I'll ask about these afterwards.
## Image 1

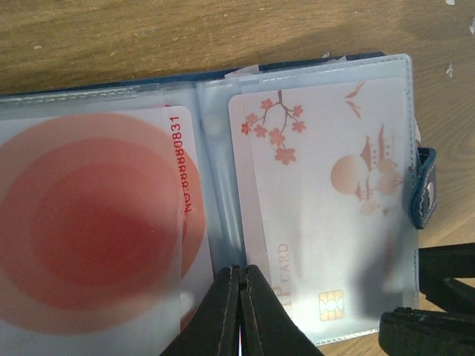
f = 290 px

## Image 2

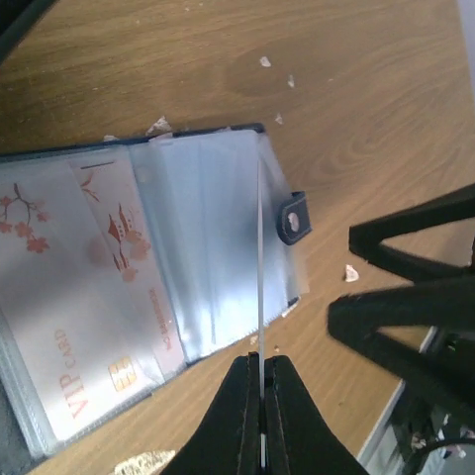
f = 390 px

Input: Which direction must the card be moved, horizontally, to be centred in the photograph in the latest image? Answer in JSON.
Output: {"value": "right"}
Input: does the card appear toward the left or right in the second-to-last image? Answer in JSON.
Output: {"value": "right"}
